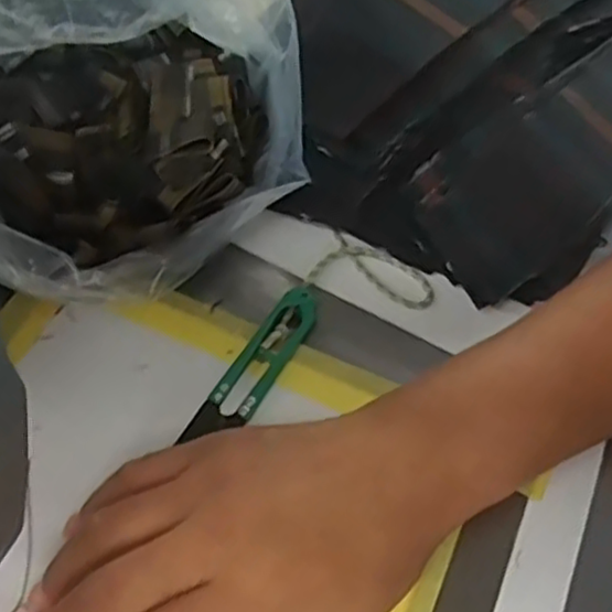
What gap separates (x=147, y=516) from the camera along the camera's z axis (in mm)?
259

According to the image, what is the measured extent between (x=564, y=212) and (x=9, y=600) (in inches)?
11.93

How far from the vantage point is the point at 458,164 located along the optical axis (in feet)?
1.240

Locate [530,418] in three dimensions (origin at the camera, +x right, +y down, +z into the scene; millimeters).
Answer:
(83, 42, 286)

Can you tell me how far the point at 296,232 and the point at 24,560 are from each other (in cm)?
20.1

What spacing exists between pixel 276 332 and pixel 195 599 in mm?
133

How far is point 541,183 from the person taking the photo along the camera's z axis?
0.381 metres

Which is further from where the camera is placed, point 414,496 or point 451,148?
point 451,148

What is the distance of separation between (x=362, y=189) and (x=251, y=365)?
102 mm

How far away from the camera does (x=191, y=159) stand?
351 mm

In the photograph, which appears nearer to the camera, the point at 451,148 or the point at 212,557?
the point at 212,557

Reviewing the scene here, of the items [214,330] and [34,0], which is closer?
[34,0]

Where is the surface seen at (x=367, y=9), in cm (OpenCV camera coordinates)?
(3.0, -14.7, 38.3)

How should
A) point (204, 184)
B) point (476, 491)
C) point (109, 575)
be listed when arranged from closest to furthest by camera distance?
point (109, 575)
point (476, 491)
point (204, 184)

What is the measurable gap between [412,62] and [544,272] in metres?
0.119

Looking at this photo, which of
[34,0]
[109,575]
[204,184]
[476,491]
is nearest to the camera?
[109,575]

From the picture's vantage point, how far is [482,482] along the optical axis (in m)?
0.281

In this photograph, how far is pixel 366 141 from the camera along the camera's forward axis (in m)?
0.363

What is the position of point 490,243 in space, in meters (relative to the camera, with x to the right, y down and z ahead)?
(0.088, -0.030, 0.371)

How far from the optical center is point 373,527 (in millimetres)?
266

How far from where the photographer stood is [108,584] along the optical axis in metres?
0.246

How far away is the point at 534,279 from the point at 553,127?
8.2cm

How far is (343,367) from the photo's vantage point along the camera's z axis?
0.352 m
